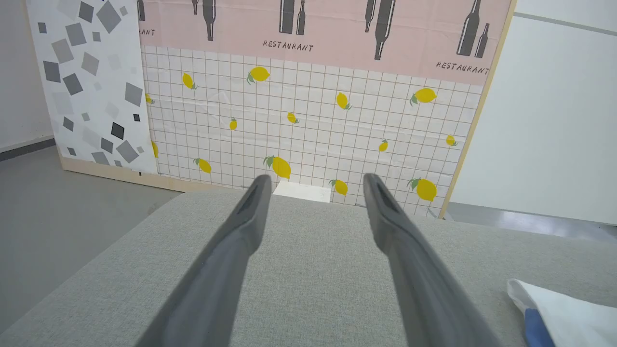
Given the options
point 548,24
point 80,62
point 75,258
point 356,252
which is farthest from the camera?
point 80,62

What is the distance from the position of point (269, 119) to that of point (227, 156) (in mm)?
255

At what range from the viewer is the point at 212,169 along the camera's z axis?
105.5cm

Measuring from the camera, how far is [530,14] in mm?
840

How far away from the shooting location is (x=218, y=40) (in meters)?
0.844

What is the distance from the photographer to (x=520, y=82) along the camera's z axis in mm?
923

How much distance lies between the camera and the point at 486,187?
1.095 m

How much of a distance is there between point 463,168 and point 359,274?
1020mm

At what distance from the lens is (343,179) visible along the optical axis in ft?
3.223

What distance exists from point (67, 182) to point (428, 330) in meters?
1.615

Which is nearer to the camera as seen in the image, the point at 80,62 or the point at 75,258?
the point at 75,258

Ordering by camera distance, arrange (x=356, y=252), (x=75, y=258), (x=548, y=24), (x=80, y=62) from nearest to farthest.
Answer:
(x=356, y=252), (x=75, y=258), (x=548, y=24), (x=80, y=62)

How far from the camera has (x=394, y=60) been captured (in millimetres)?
801

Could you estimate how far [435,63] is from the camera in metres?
0.789

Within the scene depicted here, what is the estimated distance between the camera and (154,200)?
41.66 inches

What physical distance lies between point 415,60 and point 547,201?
3.240 feet

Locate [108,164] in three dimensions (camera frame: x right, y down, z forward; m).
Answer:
(-0.969, 0.000, 1.133)

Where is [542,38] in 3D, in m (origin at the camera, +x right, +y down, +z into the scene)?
(0.911, -0.485, 0.860)

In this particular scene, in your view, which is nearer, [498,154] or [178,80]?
[178,80]

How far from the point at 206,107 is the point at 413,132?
808 millimetres

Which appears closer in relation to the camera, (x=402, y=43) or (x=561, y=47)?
(x=402, y=43)

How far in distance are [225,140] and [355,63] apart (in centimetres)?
59.2

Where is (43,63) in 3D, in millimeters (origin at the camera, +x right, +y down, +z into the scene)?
(-1138, -433, 959)
